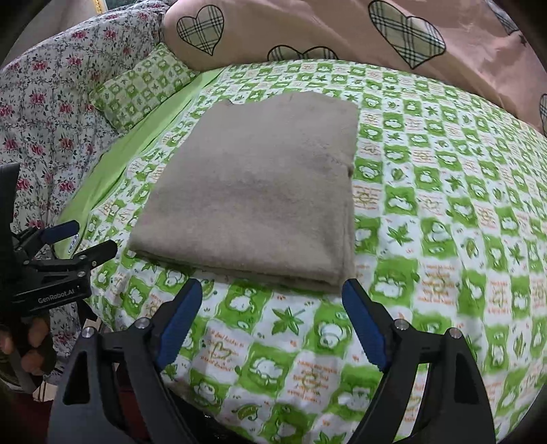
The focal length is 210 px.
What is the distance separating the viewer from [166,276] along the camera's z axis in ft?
0.63

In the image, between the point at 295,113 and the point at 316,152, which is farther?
the point at 295,113

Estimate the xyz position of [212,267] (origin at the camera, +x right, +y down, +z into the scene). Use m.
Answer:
(-0.053, 0.037, 0.182)

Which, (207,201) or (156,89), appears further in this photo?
(156,89)

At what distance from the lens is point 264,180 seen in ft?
0.60

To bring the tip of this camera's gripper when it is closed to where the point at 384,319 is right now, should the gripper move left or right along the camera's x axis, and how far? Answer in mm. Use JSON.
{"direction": "right", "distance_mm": 47}

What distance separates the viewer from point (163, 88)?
507mm

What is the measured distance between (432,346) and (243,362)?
13.5cm

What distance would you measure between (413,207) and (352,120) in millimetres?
129

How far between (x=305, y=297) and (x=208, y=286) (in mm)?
87

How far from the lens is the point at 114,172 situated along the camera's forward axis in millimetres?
342

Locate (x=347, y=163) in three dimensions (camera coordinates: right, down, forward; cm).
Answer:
(6.5, -5.3, 16.8)

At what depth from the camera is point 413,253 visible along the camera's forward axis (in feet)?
0.49

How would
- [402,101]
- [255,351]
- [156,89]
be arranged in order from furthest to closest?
1. [156,89]
2. [402,101]
3. [255,351]

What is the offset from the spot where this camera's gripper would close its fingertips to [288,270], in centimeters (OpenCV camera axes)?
(1.1, -0.4, 2.0)

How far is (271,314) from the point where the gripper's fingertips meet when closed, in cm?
4.5

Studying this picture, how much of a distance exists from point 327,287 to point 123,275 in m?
0.22

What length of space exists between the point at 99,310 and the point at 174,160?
216 millimetres

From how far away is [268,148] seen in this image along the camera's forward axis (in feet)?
0.66

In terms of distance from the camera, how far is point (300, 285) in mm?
167

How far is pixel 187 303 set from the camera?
9.3 centimetres

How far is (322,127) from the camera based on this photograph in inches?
8.30

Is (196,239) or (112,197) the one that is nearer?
(196,239)

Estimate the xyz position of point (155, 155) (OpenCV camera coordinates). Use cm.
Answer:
(-21.8, -13.2, 33.7)

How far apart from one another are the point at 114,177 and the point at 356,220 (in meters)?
0.43

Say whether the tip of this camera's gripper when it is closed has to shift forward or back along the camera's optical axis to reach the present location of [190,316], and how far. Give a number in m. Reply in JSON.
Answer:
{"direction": "back", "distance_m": 0.035}

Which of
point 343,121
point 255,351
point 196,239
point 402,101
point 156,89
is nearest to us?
point 255,351
